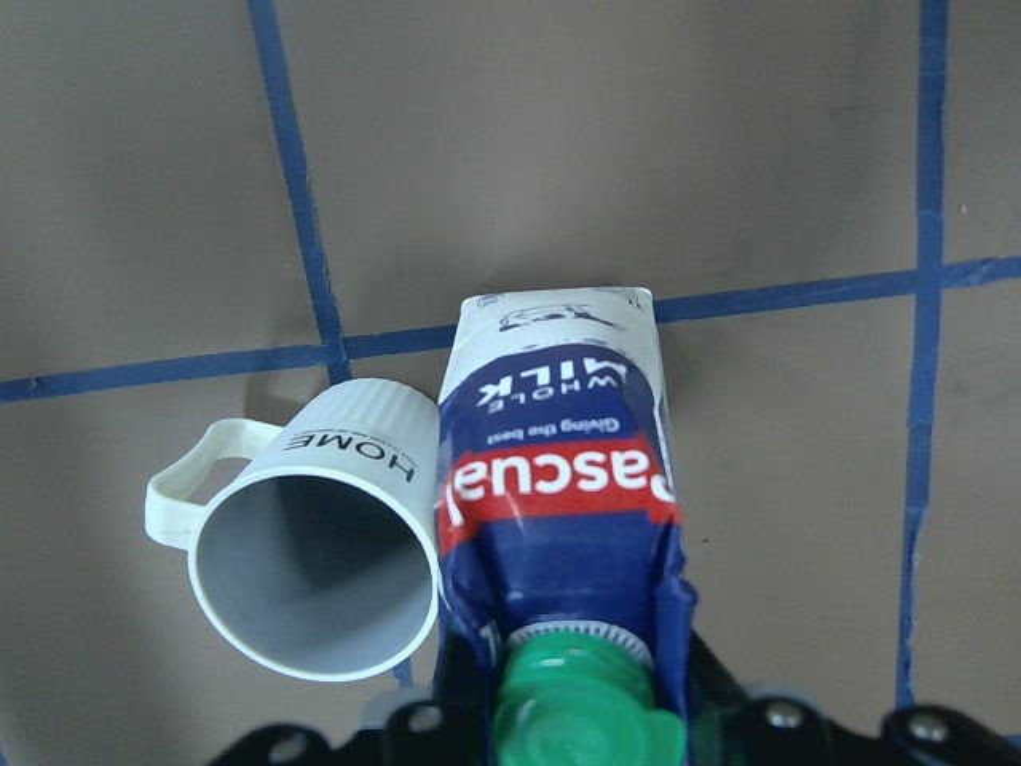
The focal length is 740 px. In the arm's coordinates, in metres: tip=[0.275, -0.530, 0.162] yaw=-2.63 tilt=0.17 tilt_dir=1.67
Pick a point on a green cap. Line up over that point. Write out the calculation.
Green cap: pixel (576, 694)
Spot straight below the gripper: (566, 416)
Gap right in the image ≈ 0.002 m
Gap up in the image ≈ 0.015 m, after correcting for the viewing angle (in raw pixels, the point is below the landing spot)
Image right, in the arm's axes = (cos(yaw), sin(yaw)) = (cos(-2.63), sin(-2.63)) = (-0.872, -0.490)
Image up, in the arm's axes = (-sin(yaw), cos(yaw)) = (0.490, -0.872)
Move = gap right * image right + gap up * image up = 0.002 * (-0.872, -0.490) + 0.015 * (0.490, -0.872) = (0.006, -0.014) m
New position = tip + move = (0.275, -0.530) + (0.006, -0.014) = (0.281, -0.544) m
Distance to move = sqrt(0.006^2 + (-0.014)^2) = 0.015 m
Lined up already (within 0.02 m)? 0.015 < 0.02, so yes
